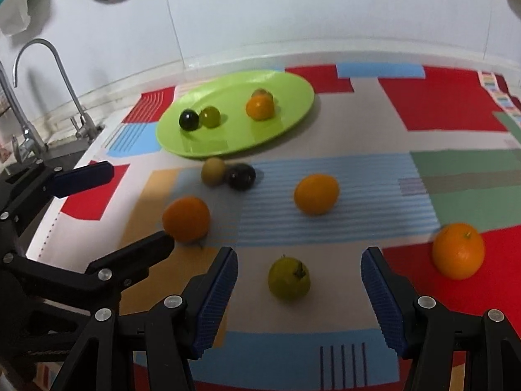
> which direction in depth does the green plate seen at [227, 93] travel to get to the orange seen at [457, 256]: farther from the camera or closer to it?
Closer
> Which way across the photo must the orange seen at [457, 256] be dragged so that it reaches the small yellow fruit seen at [289, 282]? Answer right or left.
Left
> Would carrying the green plate seen at [227, 93] to the small yellow fruit seen at [289, 282] move it farther from the camera or closer to the camera?
Closer
> Quick one: in the image, is the small dark fruit seen at [241, 175] down or up from the green plate seen at [227, 93]?
Down
> Which side of the image would the small dark fruit seen at [241, 175] move toward on its way to the orange seen at [457, 256], the left or the right?
Right
